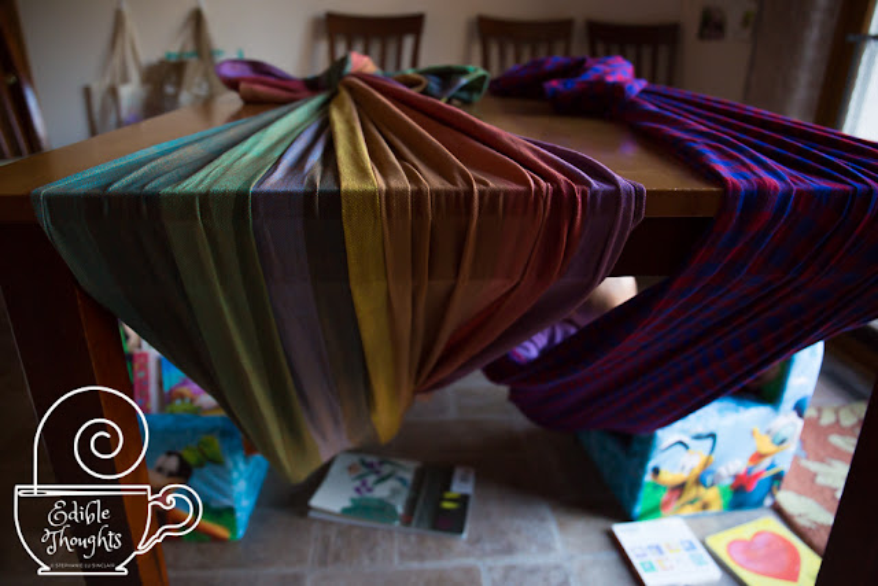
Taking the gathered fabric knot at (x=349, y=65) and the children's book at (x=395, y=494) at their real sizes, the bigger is the gathered fabric knot.
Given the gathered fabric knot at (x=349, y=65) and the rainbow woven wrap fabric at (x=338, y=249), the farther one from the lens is the gathered fabric knot.
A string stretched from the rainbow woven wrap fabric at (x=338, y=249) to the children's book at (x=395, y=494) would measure 0.64 m.
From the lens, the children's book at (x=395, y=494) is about 1.31 m away.
